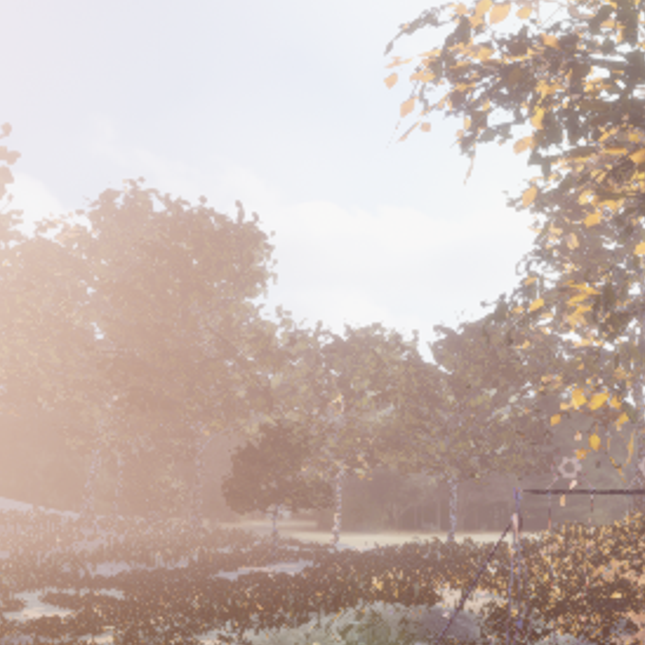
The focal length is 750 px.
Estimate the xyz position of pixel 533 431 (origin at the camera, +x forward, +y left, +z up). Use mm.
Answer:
(60377, -17422, -9249)

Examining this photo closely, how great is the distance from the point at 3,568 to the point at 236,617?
20609 mm

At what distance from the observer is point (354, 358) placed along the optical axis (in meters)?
69.7

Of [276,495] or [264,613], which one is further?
[276,495]

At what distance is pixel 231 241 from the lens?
62994 millimetres

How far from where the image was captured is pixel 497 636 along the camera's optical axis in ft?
88.2

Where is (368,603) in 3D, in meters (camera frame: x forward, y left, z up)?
(31.03, -2.01, -12.32)

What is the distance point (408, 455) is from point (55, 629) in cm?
4042

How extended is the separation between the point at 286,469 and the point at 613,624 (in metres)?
23.4

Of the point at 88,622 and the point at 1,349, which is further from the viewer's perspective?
the point at 1,349

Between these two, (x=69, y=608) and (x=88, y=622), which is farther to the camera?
(x=69, y=608)

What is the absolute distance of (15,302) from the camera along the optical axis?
65408 millimetres

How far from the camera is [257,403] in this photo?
5834 centimetres

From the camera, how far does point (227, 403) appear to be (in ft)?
186

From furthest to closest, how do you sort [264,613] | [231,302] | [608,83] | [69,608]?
[231,302] > [69,608] > [264,613] > [608,83]

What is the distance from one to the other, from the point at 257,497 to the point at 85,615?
60.6ft

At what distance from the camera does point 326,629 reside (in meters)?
26.2

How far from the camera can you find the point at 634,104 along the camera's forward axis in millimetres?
27984

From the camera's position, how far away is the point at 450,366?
59.7m

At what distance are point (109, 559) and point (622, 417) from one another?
33.4 m

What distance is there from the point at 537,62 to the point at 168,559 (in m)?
37.6

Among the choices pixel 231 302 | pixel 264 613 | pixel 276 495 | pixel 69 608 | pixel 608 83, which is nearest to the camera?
pixel 608 83

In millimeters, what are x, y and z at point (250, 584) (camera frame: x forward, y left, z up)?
(35969, 3556, -13170)
